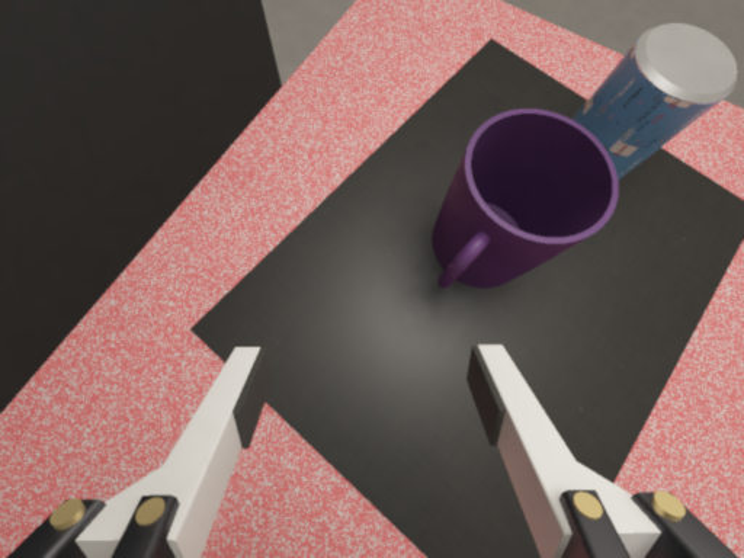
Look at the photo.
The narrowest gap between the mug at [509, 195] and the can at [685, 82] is 3 inches.
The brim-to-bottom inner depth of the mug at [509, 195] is 4 inches.
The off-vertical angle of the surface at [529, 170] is 2 degrees.
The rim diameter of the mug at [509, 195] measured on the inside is 3 inches.
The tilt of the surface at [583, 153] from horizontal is 90 degrees.
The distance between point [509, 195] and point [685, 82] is 5 inches.
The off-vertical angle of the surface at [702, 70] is 90 degrees.
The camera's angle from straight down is 17 degrees.
